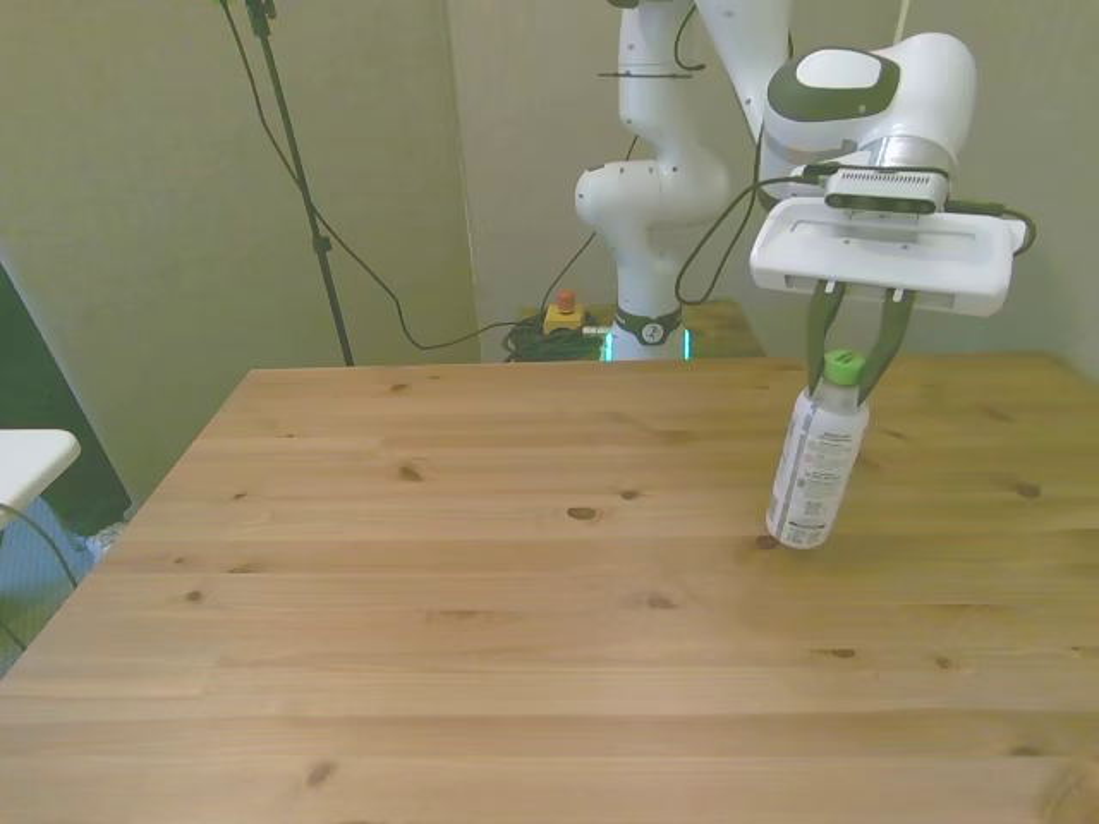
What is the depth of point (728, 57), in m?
0.749
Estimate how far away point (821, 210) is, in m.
0.586
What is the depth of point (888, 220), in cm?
56.2
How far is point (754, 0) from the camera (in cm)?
70.5
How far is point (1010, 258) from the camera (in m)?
0.508
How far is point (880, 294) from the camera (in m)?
0.569
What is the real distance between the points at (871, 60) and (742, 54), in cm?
19.8
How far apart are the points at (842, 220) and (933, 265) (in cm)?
8.6
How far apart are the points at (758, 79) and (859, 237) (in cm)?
28.8
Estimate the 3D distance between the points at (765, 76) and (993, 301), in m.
0.382
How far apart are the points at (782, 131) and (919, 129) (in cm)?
11.2
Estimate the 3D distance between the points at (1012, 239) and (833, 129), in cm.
17.4
